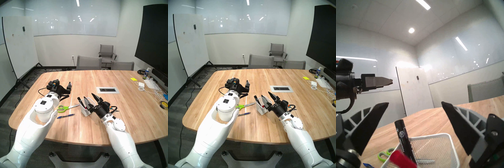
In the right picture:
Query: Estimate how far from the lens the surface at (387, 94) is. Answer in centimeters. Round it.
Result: It's 207 centimeters away.
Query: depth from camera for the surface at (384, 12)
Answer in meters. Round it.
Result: Around 1.69 meters.
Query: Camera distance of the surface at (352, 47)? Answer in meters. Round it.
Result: About 1.64 meters.
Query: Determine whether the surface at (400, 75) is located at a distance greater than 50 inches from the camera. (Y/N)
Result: Y.
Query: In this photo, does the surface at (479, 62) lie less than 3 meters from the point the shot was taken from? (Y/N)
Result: Y.
